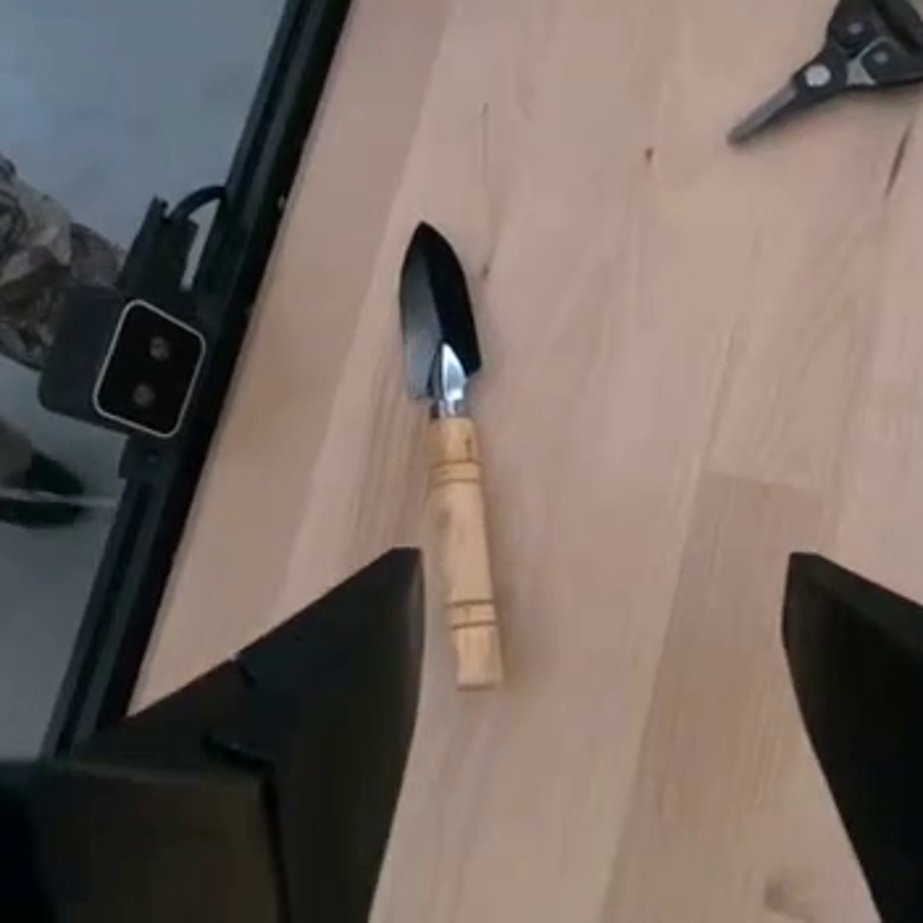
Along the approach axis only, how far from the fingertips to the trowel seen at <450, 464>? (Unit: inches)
7.0 inches along the approach axis.
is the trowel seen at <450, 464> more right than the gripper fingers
nope
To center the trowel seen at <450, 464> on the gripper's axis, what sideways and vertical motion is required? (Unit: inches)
It's 1.5 inches left and 2.1 inches down in the gripper's frame.
